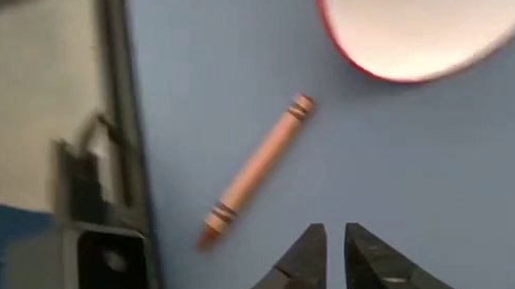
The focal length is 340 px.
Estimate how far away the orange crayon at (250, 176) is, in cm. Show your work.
Actual span ≈ 9.3 cm
Opposite edges: (199, 247), (308, 97)
Apparent span = sqrt((308 - 199)^2 + (247 - 97)^2) = 185 px
Distance = focal length * actual span / apparent span = 340 * 9.3 / 185 = 17.1 cm
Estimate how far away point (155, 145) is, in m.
0.188
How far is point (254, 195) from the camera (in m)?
0.172
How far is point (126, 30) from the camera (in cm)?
21.1
